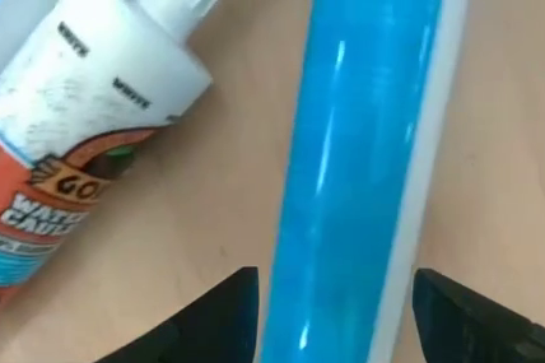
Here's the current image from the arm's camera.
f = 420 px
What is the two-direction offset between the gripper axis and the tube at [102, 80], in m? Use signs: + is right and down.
-0.069, -0.055
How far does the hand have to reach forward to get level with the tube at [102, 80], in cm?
3.5
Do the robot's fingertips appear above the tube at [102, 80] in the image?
no
